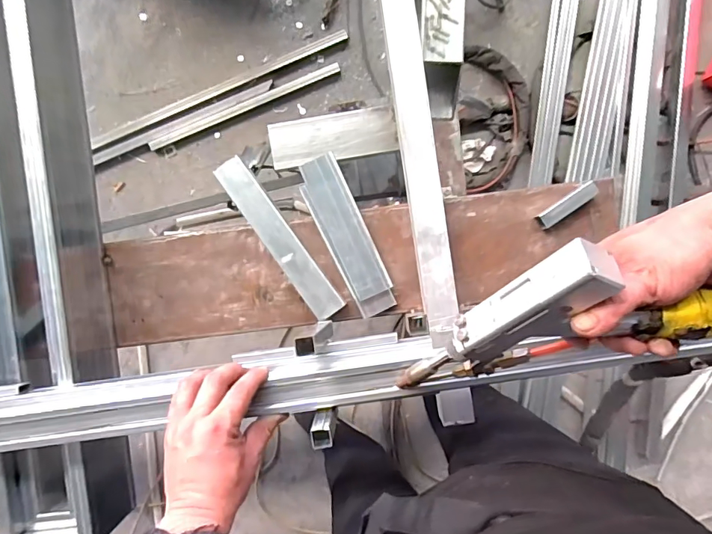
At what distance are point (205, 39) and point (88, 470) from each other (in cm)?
115.0

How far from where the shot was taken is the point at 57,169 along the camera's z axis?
554 millimetres

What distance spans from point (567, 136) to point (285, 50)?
81.5 centimetres

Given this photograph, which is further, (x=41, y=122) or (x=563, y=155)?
(x=563, y=155)

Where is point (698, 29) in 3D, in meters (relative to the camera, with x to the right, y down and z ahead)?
(0.907, -0.630, 1.210)

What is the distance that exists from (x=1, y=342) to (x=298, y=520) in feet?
3.361

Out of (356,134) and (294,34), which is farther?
(294,34)

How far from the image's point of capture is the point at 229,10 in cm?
127.7

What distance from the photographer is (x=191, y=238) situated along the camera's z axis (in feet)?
2.068

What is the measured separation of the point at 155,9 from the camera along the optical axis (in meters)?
1.275

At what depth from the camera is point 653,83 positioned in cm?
121.9

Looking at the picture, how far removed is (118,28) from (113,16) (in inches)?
1.34

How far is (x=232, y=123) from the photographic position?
1280mm

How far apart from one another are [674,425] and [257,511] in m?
1.186

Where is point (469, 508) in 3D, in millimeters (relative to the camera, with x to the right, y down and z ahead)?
(86, 184, 348)

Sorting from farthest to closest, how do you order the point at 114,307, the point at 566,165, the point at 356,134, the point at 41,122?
1. the point at 566,165
2. the point at 356,134
3. the point at 114,307
4. the point at 41,122

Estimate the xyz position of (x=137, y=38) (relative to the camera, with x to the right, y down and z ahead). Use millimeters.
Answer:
(-615, -645, 1287)

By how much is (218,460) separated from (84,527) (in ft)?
0.857

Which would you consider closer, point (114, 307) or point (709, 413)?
point (114, 307)

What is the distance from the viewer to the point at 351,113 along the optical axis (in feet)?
2.532

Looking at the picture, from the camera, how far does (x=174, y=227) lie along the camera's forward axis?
1.284 m

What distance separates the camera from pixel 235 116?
4.207 feet

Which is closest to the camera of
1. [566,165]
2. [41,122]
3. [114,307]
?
[41,122]
